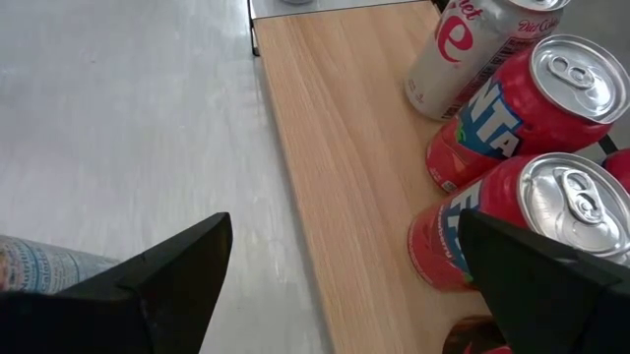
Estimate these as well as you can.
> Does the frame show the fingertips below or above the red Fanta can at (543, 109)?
below
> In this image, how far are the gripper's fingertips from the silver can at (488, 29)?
17.5 cm
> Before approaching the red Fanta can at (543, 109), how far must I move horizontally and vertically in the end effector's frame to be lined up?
right by 11.3 cm, up by 3.0 cm
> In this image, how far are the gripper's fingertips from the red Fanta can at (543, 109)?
13.9 cm
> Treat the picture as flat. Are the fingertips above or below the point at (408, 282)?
above
